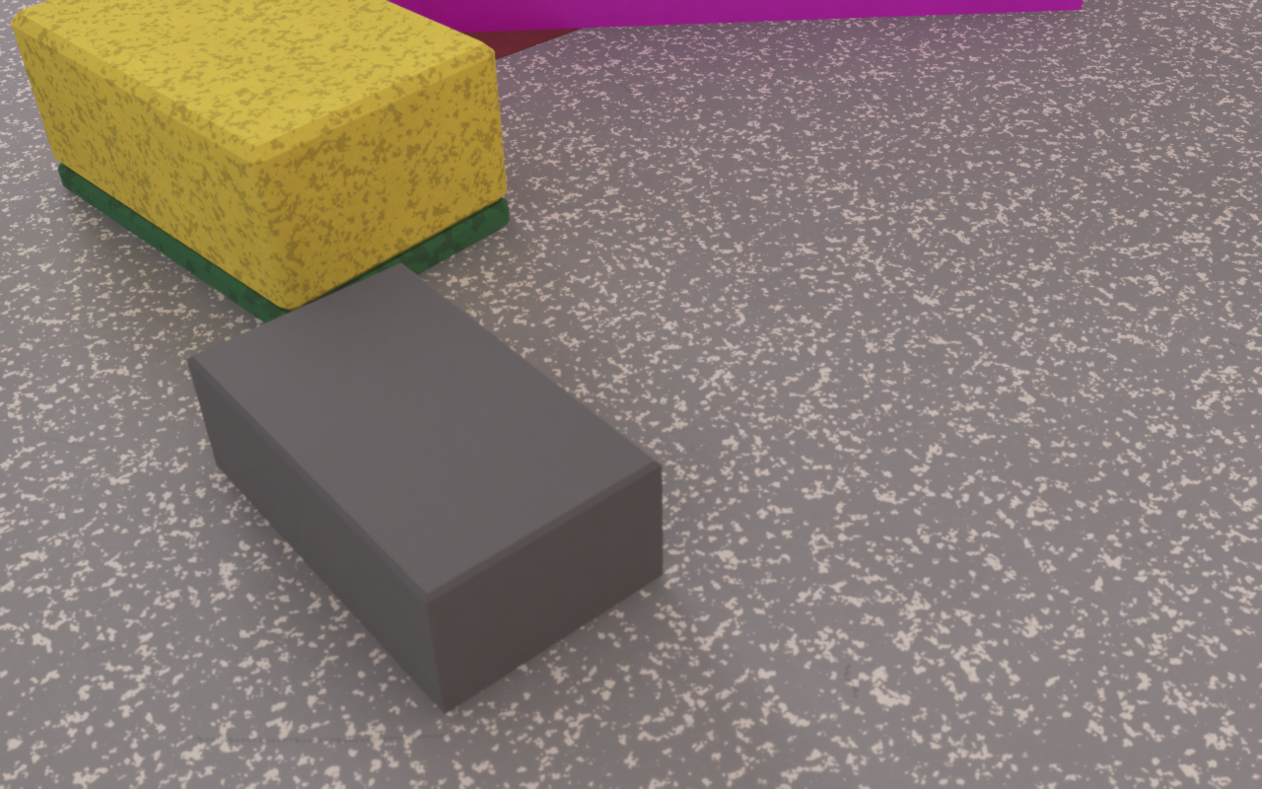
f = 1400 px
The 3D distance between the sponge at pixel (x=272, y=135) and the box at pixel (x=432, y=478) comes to 78 mm.
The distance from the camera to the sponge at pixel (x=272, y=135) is 239 mm.
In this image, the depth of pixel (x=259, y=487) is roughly 218 mm.
